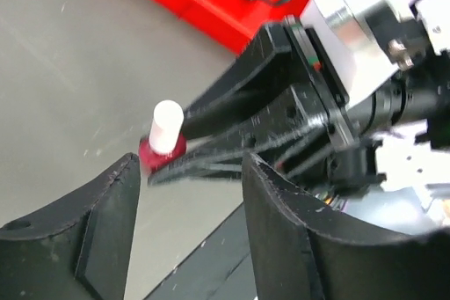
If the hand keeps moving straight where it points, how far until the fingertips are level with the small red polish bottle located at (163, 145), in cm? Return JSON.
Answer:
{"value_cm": 3.4}
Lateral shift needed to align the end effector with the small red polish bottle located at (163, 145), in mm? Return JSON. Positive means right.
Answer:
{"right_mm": -15}
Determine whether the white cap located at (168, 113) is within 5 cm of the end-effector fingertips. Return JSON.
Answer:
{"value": true}
